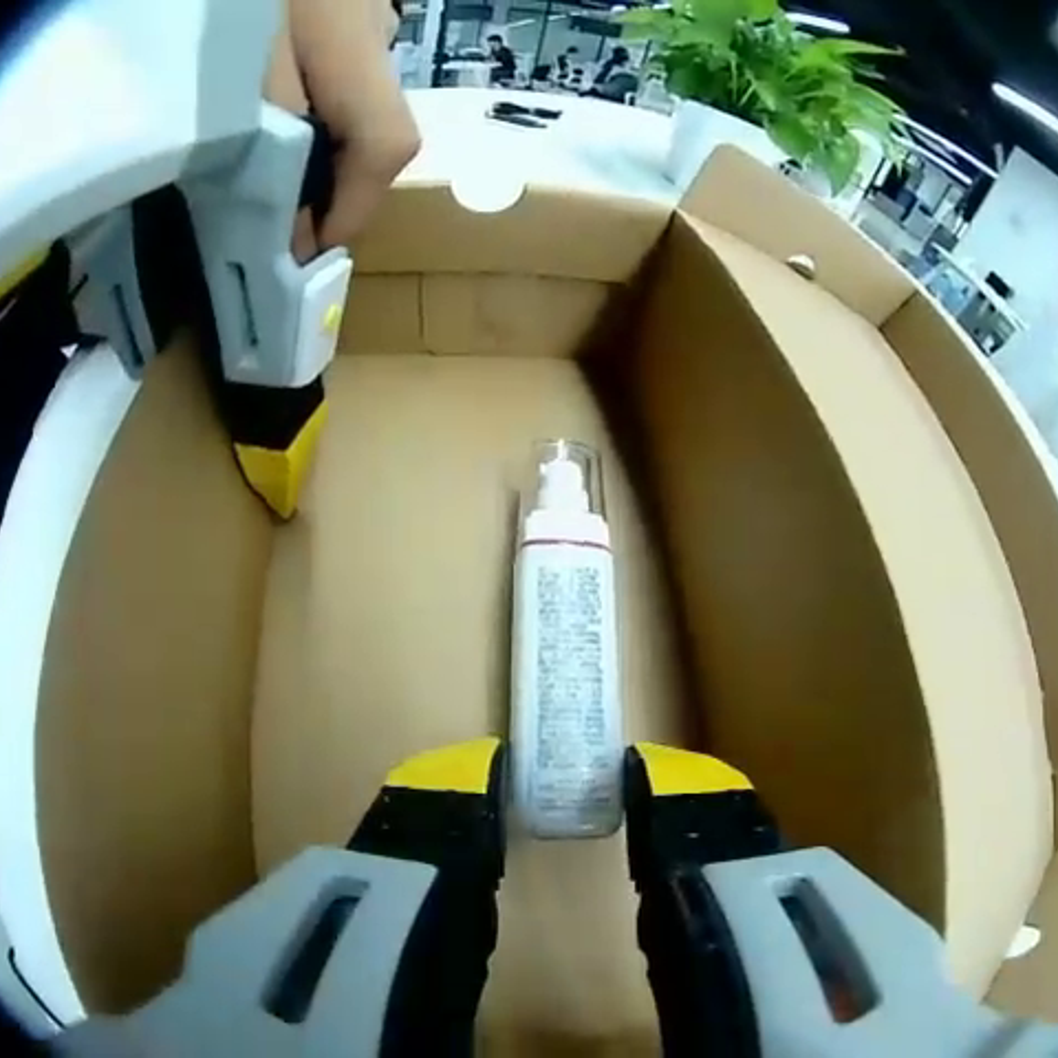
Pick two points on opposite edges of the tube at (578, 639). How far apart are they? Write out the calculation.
True size: about 2.8 cm
Endpoints: (514, 639), (616, 639)
Size in pixels = 616 - 514 = 102 px
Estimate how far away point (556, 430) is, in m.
0.196
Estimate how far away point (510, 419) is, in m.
0.195
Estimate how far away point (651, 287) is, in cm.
17.8
